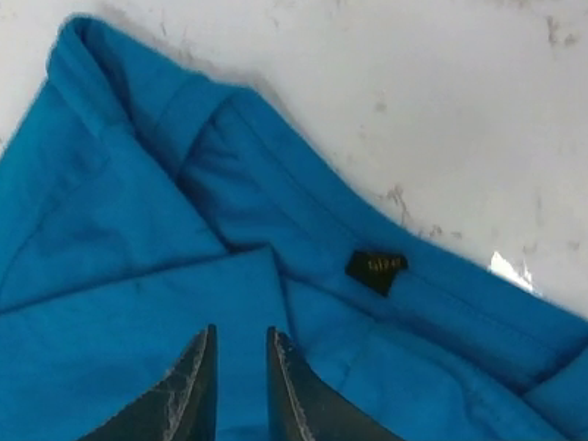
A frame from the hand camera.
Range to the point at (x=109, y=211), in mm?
Its depth is about 226 mm.
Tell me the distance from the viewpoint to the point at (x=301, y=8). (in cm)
21 cm or so.
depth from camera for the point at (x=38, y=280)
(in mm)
Maybe 236 mm.
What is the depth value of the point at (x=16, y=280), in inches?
Roughly 9 in.
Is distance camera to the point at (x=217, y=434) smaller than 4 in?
no
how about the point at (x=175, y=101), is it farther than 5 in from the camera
yes
